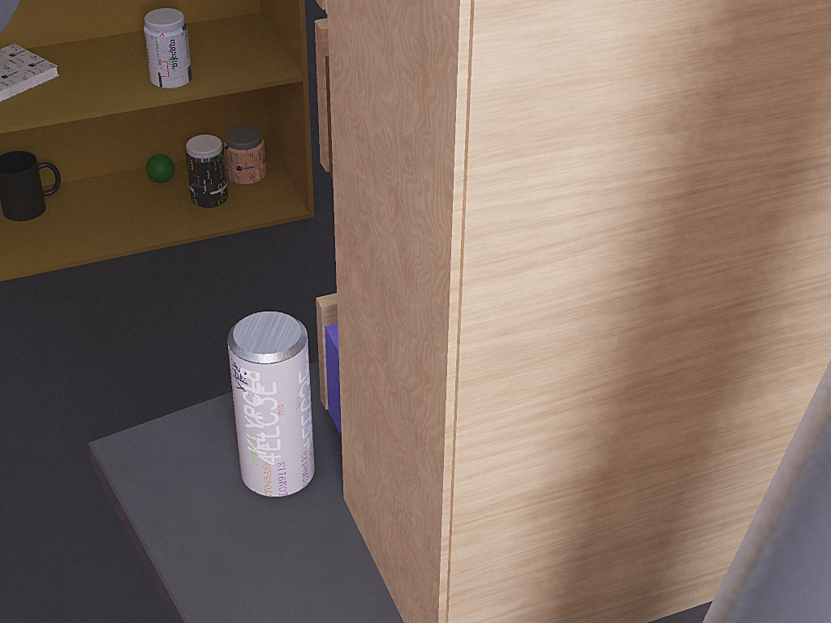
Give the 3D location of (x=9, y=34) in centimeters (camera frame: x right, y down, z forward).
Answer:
(-73.1, -49.9, 234.4)

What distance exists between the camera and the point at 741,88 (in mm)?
601

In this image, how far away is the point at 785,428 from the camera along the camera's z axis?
77.6 centimetres

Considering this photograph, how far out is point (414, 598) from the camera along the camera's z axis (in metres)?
0.806

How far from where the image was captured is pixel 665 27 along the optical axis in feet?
1.850

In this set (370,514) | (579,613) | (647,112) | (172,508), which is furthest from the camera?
(172,508)

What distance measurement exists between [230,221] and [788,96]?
6.301 feet

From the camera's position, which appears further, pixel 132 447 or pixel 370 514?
pixel 132 447

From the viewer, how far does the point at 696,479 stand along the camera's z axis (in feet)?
2.534

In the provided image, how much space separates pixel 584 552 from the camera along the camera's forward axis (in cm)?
77.4

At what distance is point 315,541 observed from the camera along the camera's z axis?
2.947ft

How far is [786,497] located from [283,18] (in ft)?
6.748

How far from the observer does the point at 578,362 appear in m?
0.671

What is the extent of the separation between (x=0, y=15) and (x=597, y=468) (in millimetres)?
418

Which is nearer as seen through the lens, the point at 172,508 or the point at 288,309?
the point at 172,508

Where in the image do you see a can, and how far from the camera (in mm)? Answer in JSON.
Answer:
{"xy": [272, 402], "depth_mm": 868}

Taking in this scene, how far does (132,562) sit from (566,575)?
1164 millimetres

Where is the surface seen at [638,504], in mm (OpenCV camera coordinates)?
(131, 113, 765)
